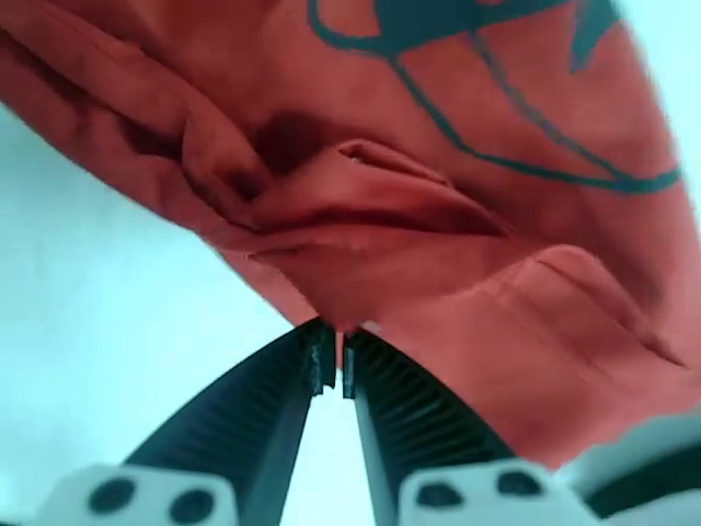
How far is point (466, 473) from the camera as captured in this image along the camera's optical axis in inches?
3.05

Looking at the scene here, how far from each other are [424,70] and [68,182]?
115mm

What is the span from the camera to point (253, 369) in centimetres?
10.8

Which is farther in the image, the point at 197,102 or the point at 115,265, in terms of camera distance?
the point at 115,265

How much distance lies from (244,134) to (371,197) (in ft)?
0.13

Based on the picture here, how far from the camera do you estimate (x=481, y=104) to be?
0.13 meters

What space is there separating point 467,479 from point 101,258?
0.14 metres

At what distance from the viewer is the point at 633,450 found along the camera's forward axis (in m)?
0.20

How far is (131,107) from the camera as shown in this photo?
0.445 feet

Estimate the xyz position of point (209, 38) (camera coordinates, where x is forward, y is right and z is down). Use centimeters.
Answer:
(13.0, -4.0, -5.9)

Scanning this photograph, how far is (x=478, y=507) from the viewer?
71mm

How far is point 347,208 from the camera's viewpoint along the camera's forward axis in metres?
0.14

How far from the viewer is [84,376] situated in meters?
0.19

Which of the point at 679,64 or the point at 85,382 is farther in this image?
the point at 85,382

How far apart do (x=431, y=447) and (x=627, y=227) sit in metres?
0.10

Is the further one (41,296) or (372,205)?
(41,296)

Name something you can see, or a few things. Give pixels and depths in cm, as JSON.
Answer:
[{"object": "red shirt", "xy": [460, 252], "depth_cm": 14.5}, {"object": "dark printed design", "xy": [493, 99], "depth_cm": 13.3}]

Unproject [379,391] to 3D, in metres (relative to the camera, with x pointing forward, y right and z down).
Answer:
(0.103, 0.004, 0.027)
